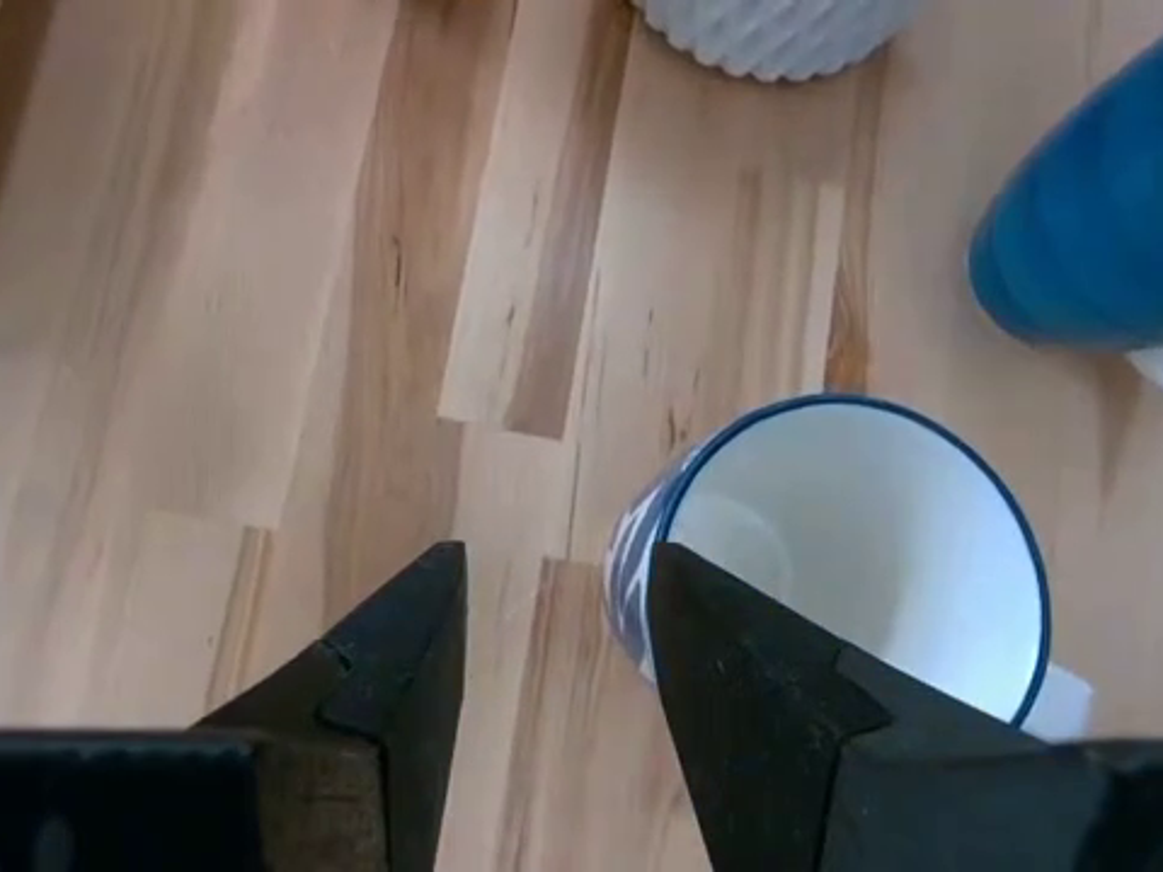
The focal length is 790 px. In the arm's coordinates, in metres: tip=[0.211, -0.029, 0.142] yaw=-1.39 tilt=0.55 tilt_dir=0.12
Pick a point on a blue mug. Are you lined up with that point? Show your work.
Blue mug: pixel (1118, 243)
Where the gripper would land: (515, 593)
Error right in the picture ≈ 0.163 m
Error up in the picture ≈ 0.092 m
Picture right, in the arm's axes = (cos(yaw), sin(yaw)) = (cos(-1.39), sin(-1.39)) = (0.180, -0.984)
Picture up, in the arm's axes = (-sin(yaw), cos(yaw)) = (0.984, 0.180)
Move = error right · picture right + error up · picture up = 0.163 · (0.180, -0.984) + 0.092 · (0.984, 0.180) = (0.120, -0.144) m
Goal = tip + move = (0.211, -0.029) + (0.120, -0.144) = (0.331, -0.173) m
Length of the move = √(0.120² + (-0.144)²) = 0.187 m
Lined up (within 0.02 m)? 0.187 ≥ 0.02, so no
